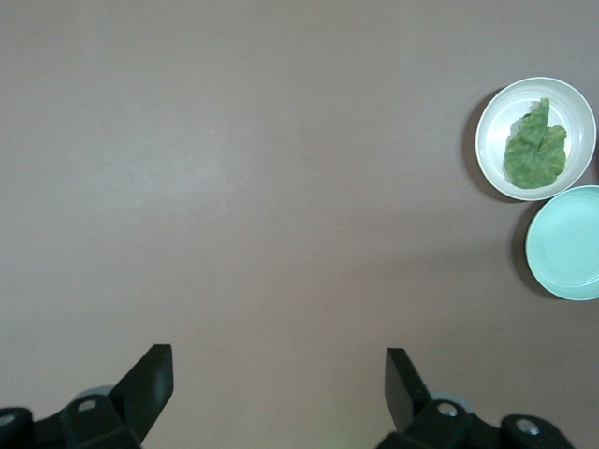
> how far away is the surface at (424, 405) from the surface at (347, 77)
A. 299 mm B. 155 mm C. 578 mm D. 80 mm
C. 578 mm
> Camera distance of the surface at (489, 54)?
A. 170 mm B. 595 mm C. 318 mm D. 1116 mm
B. 595 mm
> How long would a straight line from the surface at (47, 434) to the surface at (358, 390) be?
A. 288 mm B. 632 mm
B. 632 mm
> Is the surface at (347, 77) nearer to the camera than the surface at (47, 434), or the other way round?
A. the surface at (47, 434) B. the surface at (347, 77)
A. the surface at (47, 434)
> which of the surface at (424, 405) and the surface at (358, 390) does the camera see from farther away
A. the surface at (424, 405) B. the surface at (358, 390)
B. the surface at (358, 390)
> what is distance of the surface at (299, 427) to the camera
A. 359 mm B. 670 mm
B. 670 mm
